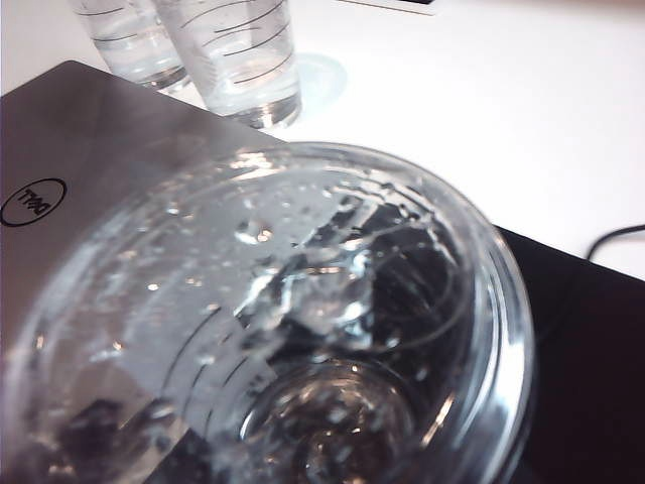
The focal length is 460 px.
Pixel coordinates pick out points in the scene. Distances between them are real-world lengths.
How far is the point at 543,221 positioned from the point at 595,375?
85 mm

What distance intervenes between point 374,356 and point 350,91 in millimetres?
220

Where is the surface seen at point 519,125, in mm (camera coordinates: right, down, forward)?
(118, -71, 285)

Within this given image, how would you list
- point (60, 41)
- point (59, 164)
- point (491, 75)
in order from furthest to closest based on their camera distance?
1. point (60, 41)
2. point (491, 75)
3. point (59, 164)

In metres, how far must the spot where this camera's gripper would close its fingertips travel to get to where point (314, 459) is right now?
0.08

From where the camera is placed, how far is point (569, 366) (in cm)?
17.6

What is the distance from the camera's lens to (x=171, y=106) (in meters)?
0.32

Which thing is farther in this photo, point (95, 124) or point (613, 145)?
point (95, 124)

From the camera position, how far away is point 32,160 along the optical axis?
0.30 metres

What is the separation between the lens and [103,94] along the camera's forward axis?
13.77 inches

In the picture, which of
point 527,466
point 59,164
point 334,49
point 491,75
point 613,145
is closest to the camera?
point 527,466

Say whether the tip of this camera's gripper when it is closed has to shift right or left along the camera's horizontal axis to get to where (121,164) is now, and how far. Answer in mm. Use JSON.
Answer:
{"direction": "left", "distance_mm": 118}

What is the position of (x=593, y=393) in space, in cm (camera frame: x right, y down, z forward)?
(9.7, 5.6, 16.8)

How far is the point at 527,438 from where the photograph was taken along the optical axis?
0.16m

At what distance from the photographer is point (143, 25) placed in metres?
0.34

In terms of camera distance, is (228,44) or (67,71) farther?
(67,71)

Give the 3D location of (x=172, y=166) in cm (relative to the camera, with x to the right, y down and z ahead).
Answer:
(-9.2, -4.4, 27.3)

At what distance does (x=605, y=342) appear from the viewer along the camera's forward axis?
0.18 meters

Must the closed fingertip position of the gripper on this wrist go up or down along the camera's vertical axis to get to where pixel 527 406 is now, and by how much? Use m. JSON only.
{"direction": "down", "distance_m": 0.024}

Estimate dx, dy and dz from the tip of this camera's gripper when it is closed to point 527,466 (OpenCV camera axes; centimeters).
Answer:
(7.7, 4.0, 6.1)

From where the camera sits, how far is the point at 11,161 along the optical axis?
12.05 inches

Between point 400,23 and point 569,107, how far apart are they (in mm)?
177

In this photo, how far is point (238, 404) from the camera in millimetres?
183

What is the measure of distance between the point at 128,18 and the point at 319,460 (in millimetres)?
325

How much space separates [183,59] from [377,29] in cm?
19.4

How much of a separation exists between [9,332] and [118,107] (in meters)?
0.18
